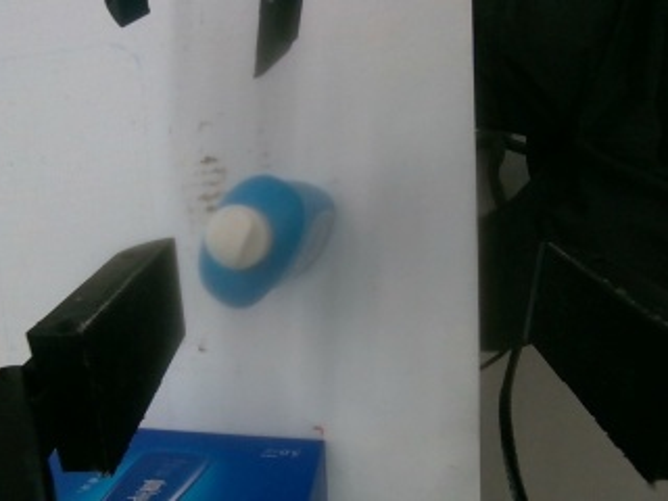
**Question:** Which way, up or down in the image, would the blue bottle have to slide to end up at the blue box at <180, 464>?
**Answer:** down

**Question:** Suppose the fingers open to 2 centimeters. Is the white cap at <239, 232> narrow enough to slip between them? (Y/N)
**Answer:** N

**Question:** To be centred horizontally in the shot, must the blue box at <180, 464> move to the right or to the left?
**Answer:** right

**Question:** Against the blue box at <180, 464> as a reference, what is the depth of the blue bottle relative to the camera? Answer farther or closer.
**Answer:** closer

